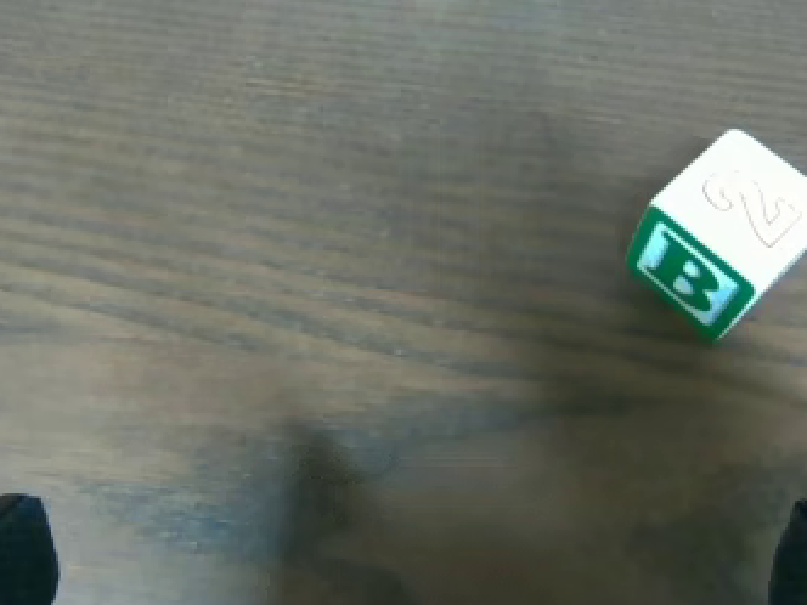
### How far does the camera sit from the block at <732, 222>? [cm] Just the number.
17.1

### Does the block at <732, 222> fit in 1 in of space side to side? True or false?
False

